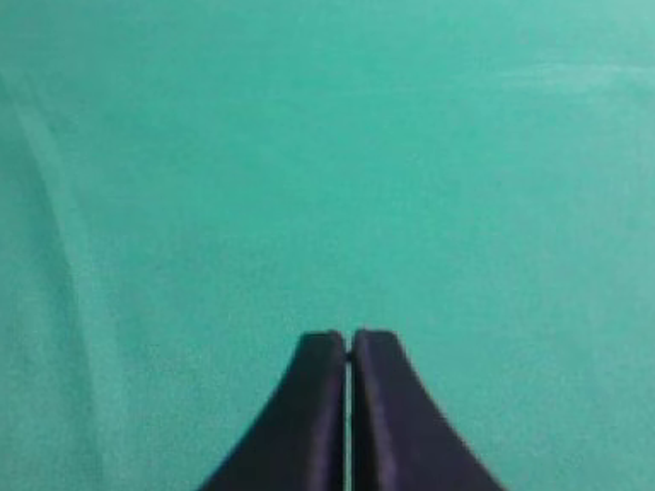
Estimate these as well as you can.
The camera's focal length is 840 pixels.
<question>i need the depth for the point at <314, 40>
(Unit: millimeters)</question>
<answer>413 millimeters.</answer>
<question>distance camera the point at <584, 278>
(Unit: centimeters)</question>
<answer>29.4 centimeters.</answer>
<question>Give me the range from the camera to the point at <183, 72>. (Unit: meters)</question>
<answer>0.401 meters.</answer>
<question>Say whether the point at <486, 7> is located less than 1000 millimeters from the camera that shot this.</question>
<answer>Yes.</answer>
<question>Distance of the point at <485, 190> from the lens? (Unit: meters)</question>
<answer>0.329 meters.</answer>
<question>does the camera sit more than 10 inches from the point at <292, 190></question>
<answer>Yes.</answer>
